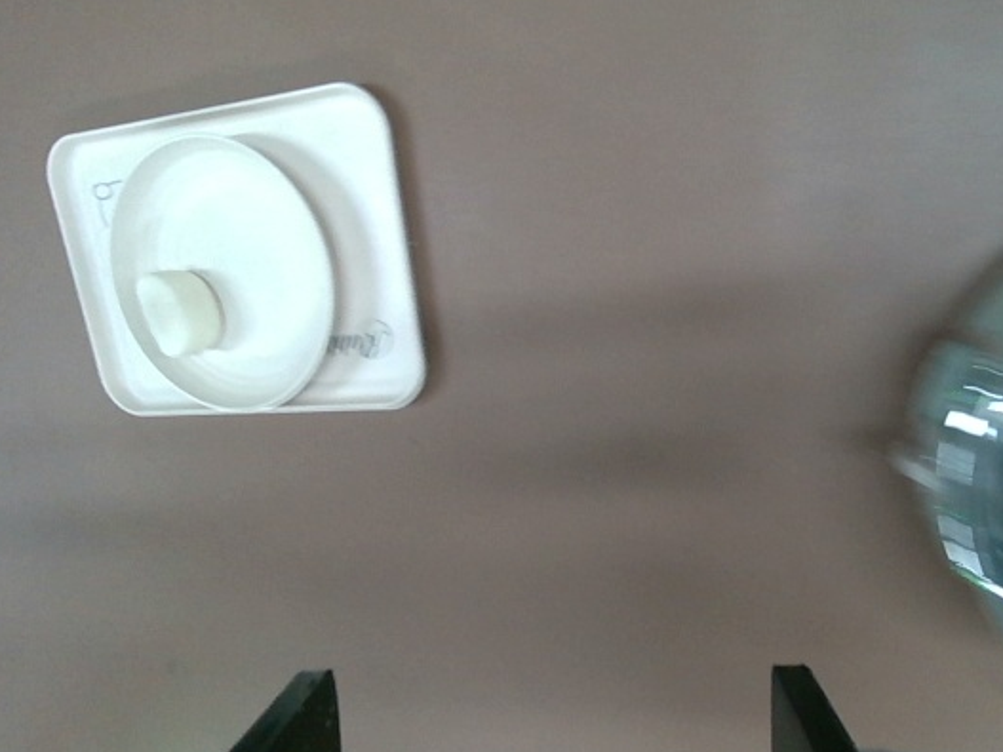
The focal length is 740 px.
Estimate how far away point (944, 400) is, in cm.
35.8
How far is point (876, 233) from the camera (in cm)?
41.2
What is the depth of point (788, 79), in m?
0.41
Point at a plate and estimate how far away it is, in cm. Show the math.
Pixel: (208, 208)
Endpoints: (222, 138), (222, 408)
Size in the image = 408 - 138 = 270 px
Actual size ≈ 20.2 cm
Depth = focal length × actual size / size in the image = 740 × 20.2 / 270 = 55.4 cm
